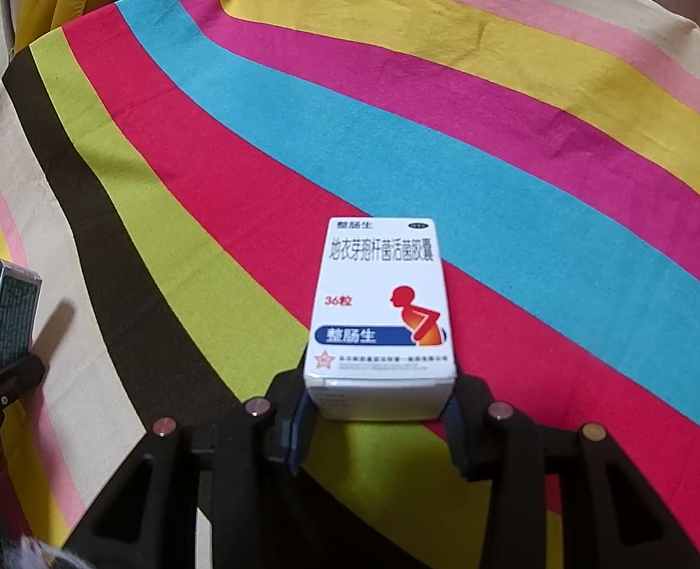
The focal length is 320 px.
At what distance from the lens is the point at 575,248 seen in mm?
135

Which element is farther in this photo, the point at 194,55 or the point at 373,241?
the point at 194,55

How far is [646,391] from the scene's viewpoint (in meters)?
0.096

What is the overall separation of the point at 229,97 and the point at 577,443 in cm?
33.4

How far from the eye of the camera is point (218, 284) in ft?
0.531

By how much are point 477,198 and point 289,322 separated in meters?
0.118

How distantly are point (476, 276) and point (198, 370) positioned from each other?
135 millimetres

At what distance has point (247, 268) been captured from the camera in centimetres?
16.7

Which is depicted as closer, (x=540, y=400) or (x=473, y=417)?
(x=473, y=417)

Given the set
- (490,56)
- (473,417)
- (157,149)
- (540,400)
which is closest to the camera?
(473,417)

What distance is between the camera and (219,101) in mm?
251

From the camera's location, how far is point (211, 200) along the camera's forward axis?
20.4cm

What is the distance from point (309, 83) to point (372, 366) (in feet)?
0.798

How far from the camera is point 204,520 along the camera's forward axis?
0.092 m

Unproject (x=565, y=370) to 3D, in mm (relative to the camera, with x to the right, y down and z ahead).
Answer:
(90, 38, 113)

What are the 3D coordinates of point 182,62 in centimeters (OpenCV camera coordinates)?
(-19.6, -24.3, 26.6)

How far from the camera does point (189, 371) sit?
132 millimetres

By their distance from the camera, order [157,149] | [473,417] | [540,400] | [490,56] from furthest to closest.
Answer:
[157,149] > [490,56] > [540,400] > [473,417]

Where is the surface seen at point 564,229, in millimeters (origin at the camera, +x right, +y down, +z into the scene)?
(111, -28, 141)

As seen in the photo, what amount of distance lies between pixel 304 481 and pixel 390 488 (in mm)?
31

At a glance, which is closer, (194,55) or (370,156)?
(370,156)

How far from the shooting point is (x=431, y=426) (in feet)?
0.371

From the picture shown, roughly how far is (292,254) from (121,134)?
239 millimetres
